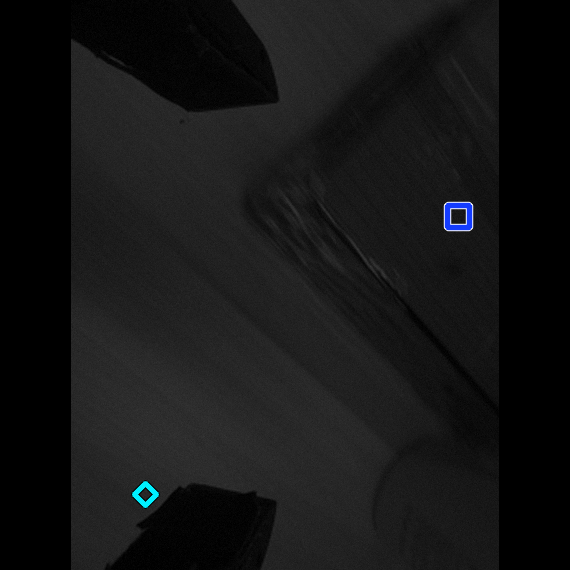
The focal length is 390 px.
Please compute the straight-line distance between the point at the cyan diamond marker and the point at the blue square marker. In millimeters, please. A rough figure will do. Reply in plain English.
Best guess: 238 mm.

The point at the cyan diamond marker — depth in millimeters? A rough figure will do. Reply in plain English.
That's 190 mm.

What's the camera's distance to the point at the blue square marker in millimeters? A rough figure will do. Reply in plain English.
I'd say 248 mm.

